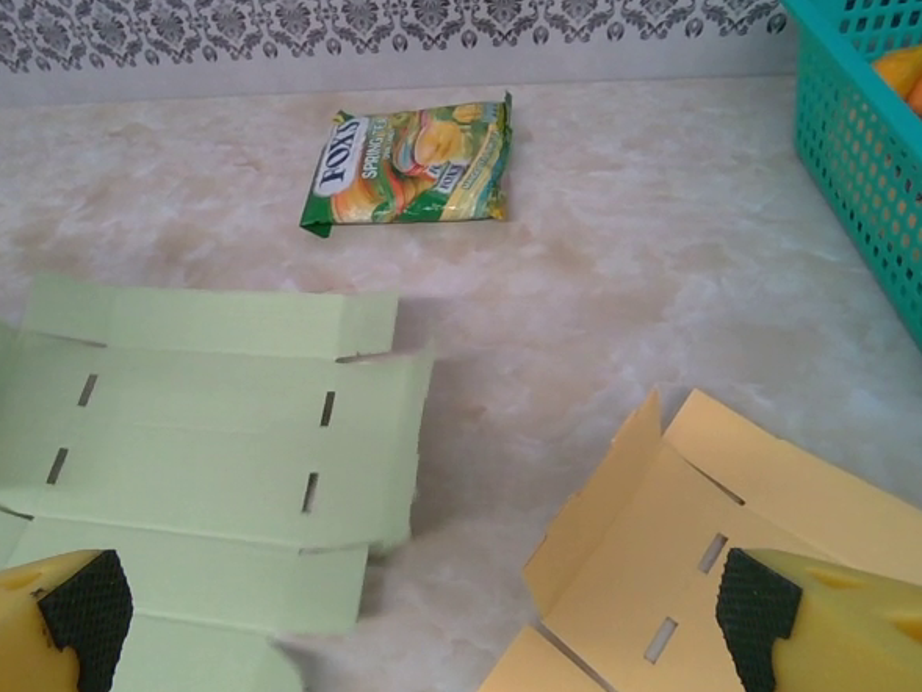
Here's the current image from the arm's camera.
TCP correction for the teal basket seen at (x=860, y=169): Right: 24.4 centimeters; up: 1.4 centimeters.
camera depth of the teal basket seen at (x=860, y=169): 33.7 centimeters.
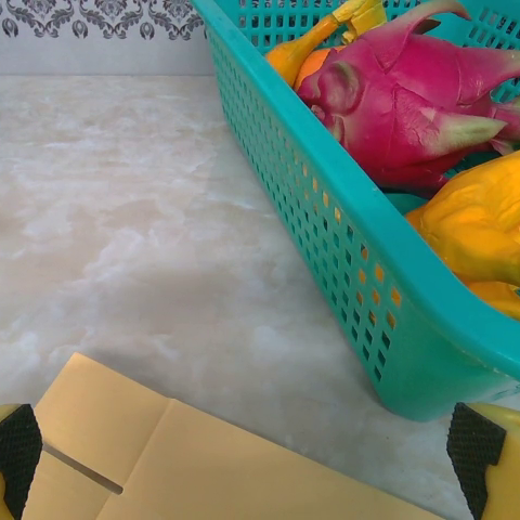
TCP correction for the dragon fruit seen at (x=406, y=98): Right: 8.9 centimeters; up: 5.4 centimeters.
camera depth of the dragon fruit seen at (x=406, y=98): 23.2 centimeters.
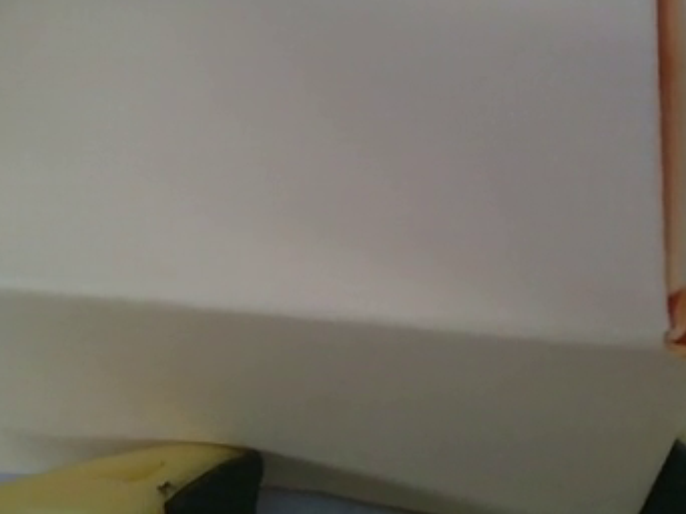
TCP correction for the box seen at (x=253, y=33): Left: 1.9 centimeters; up: 4.9 centimeters.
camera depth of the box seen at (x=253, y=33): 7.9 centimeters.
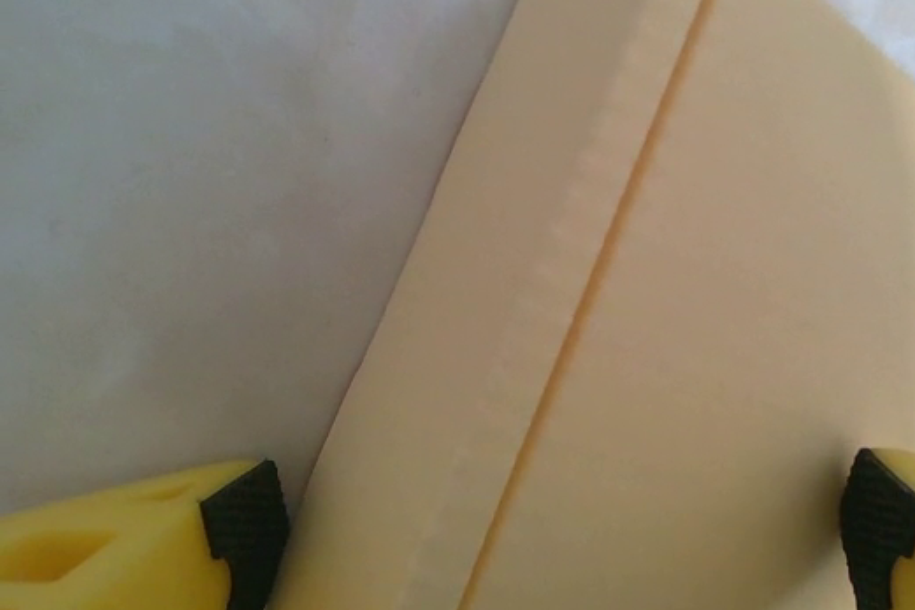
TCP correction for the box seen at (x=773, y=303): Right: 2.6 centimeters; up: 2.9 centimeters.
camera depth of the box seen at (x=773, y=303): 8.2 centimeters.
